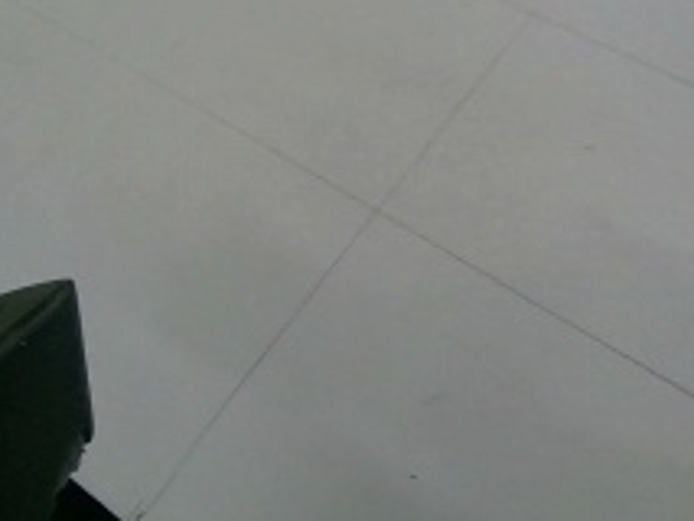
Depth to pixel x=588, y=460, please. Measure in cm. 18
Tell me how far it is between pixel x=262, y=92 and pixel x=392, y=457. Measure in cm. 13
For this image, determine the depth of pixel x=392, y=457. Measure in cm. 18
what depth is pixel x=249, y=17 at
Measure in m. 0.25
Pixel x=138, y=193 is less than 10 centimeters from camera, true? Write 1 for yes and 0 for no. 0
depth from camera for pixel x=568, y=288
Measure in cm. 20
